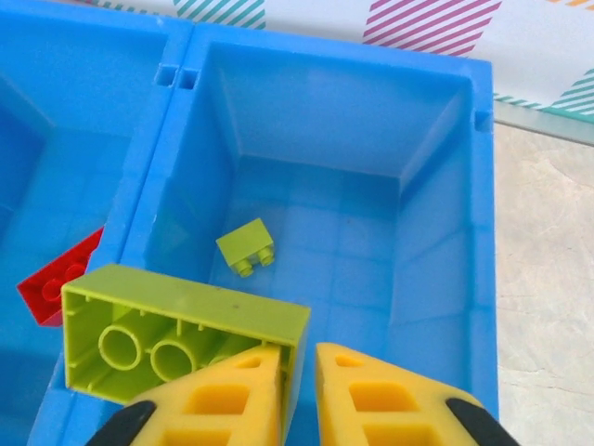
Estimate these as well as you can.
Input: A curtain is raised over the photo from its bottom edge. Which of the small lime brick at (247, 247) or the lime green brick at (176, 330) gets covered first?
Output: The lime green brick
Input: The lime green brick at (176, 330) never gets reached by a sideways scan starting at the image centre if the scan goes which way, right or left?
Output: Right
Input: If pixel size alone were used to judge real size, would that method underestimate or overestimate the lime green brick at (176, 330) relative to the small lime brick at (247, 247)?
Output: Overestimate
